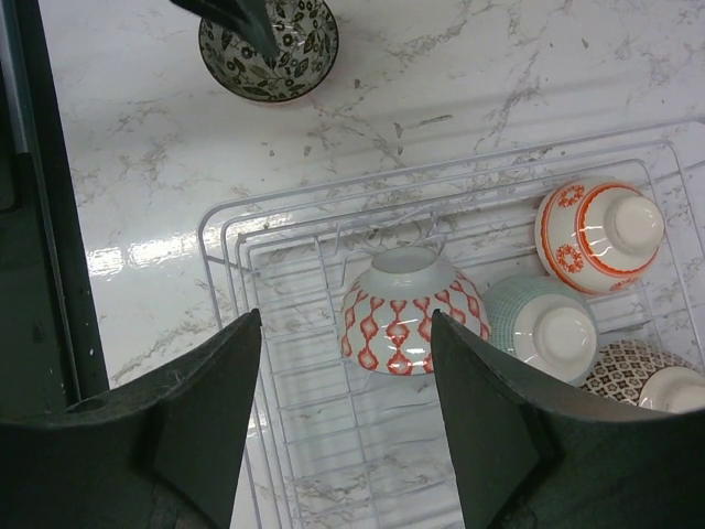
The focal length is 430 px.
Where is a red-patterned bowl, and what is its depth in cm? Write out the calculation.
Pixel: (390, 302)
Edges: (342, 351), (466, 276)
Apparent size = sqrt((466 - 342)**2 + (351 - 276)**2) = 145 px
Real size ~ 10.3 cm
Depth = focal length * real size / apparent size = 430 * 10.3 / 145 = 30.5 cm
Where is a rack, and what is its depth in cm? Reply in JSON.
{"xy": [348, 440], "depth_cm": 38.6}
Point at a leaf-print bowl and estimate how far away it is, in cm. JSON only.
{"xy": [304, 24], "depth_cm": 39.7}
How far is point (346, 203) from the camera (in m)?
0.410
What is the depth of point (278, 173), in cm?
40.8
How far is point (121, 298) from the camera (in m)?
0.383
